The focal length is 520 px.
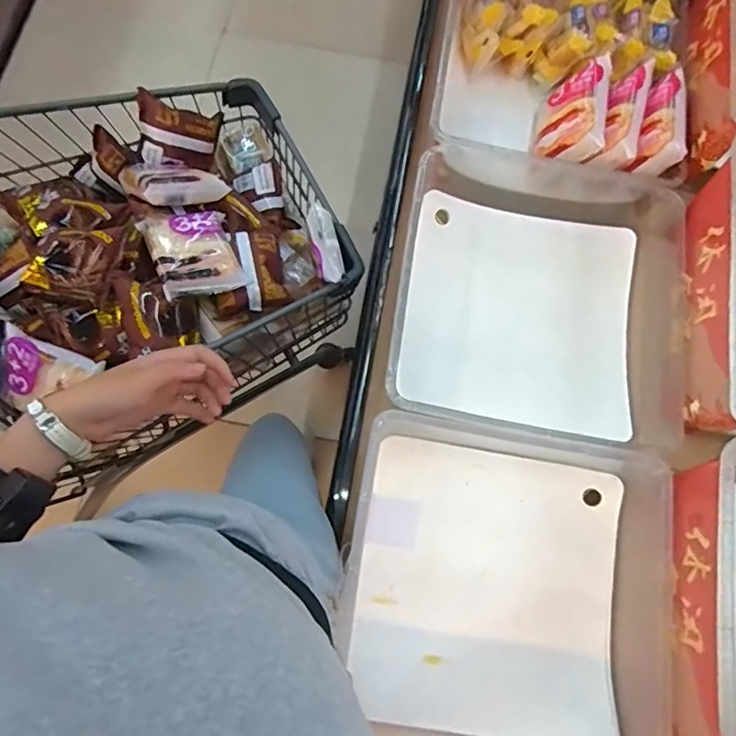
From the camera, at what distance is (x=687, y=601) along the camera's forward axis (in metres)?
0.468

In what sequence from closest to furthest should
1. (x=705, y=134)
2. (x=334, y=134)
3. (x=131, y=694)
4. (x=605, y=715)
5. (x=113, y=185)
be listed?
(x=131, y=694) → (x=605, y=715) → (x=705, y=134) → (x=113, y=185) → (x=334, y=134)

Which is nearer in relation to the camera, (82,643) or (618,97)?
(82,643)

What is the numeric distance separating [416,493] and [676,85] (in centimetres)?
55.2

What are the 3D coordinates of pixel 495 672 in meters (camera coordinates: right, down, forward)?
(0.125, 0.299, 0.526)

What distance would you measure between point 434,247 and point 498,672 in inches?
18.28

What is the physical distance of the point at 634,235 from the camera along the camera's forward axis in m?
0.642

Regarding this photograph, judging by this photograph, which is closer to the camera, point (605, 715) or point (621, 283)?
point (605, 715)

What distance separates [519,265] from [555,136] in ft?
0.501

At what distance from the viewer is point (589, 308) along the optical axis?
2.098 ft

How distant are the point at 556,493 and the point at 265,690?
0.454 m

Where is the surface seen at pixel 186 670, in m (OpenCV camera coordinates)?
(-0.068, 0.113, 0.196)

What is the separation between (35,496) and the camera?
1.194ft

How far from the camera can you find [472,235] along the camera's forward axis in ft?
2.128

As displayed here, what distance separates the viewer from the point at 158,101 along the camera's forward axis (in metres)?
0.679

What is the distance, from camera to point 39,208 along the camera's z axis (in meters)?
0.668

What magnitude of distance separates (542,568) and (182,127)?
0.720 meters

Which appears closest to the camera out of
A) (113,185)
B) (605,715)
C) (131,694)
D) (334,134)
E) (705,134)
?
(131,694)

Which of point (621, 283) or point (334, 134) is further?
point (334, 134)

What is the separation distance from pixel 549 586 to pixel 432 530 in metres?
0.130

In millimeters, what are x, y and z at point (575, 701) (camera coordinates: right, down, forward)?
(198, 319, 517)

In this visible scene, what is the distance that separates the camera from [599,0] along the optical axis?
2.198ft

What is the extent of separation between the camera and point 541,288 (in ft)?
2.136
